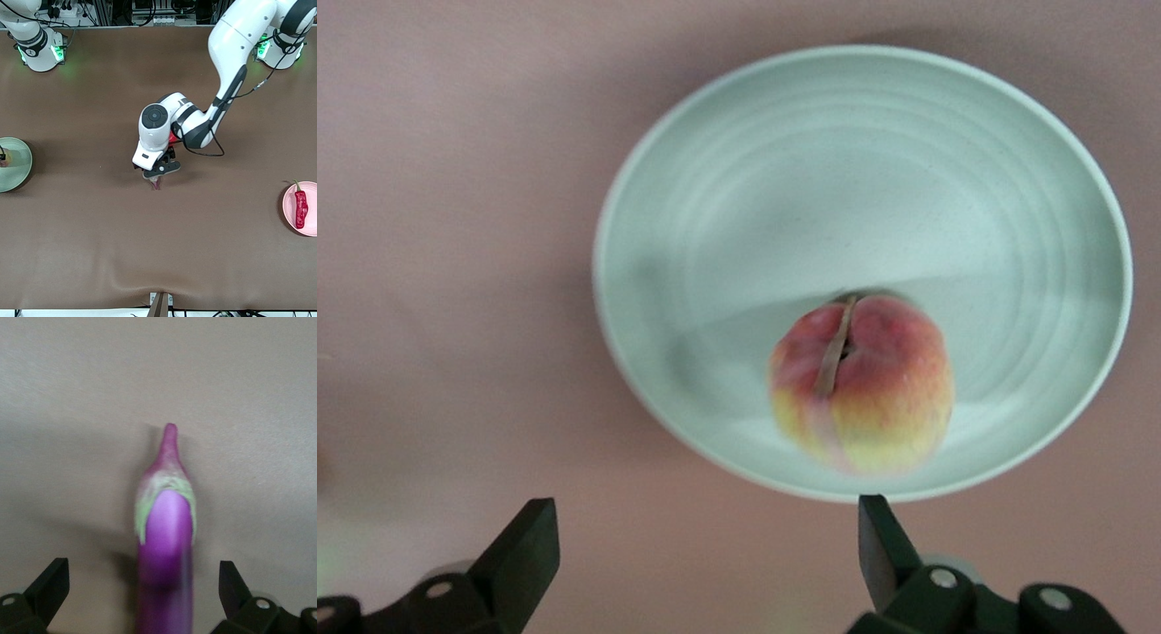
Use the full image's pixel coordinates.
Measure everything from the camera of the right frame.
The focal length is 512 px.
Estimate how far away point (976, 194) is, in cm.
19.7
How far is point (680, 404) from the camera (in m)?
0.282
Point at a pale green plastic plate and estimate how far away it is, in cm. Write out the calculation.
Location: (711, 226)
Endpoints: (593, 273), (1131, 273)
Size in pixels = 1131 - 593 = 538 px
Real size: about 22.3 cm
Distance = focal length * real size / size in pixels = 512 * 22.3 / 538 = 21.2 cm
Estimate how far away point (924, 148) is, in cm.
19.3
